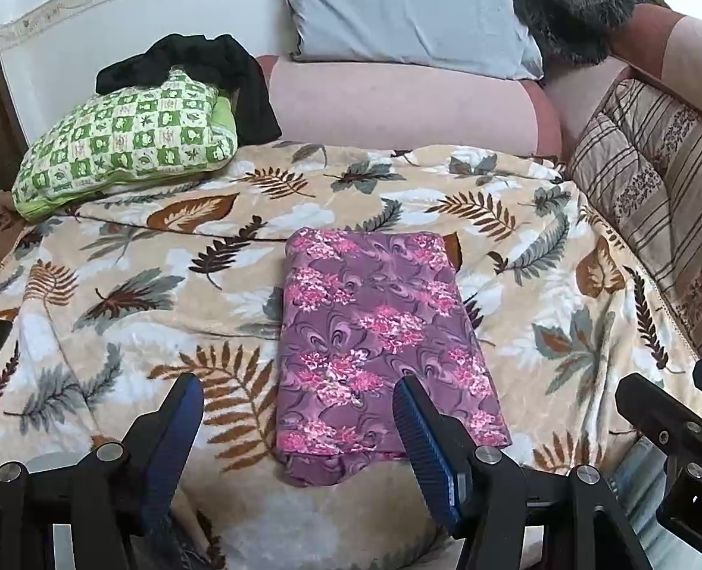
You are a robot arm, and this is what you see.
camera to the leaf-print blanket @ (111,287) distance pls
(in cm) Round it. 46
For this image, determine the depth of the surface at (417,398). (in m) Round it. 0.11
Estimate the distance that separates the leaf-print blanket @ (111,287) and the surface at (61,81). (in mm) 933
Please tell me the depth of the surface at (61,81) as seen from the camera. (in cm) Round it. 77
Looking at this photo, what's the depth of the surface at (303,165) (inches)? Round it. 29
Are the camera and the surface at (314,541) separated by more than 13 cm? yep
